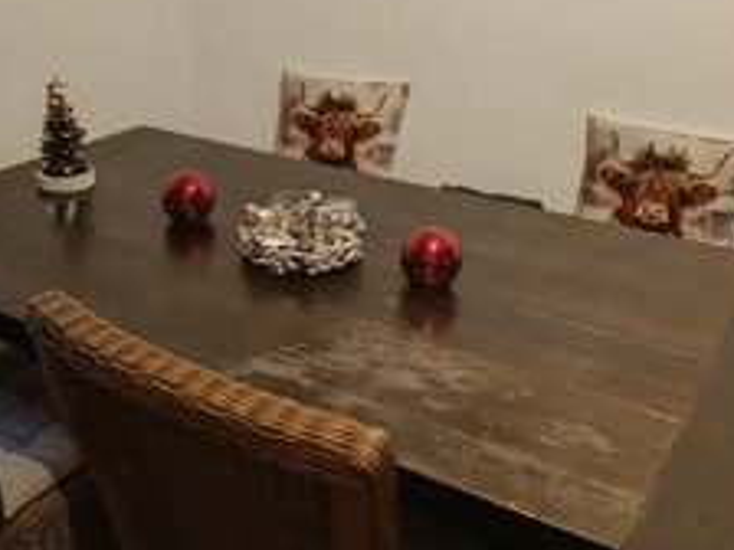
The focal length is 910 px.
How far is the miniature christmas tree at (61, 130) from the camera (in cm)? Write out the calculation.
Edge pixels: (49, 82), (73, 195)
True size ≈ 24.7 cm
Apparent size = √((73 − 49)² + (195 − 82)²) = 116 px
Depth = focal length × true size / apparent size = 910 × 24.7 / 116 = 193.8 cm
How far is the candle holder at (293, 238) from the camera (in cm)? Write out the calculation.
Edge pixels: (237, 232), (366, 232)
True size ≈ 23.6 cm
Apparent size = 366 − 237 = 129 px
Depth = focal length × true size / apparent size = 910 × 23.6 / 129 = 166.5 cm
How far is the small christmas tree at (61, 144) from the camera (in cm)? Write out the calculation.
Edge pixels: (47, 82), (73, 195)
True size ≈ 24.7 cm
Apparent size = √((73 − 47)² + (195 − 82)²) = 116 px
Depth = focal length × true size / apparent size = 910 × 24.7 / 116 = 193.8 cm
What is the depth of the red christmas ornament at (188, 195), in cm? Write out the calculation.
Edge pixels: (189, 170), (189, 227)
True size ≈ 11.1 cm
Apparent size = 227 − 170 = 57 px
Depth = focal length × true size / apparent size = 910 × 11.1 / 57 = 177.2 cm
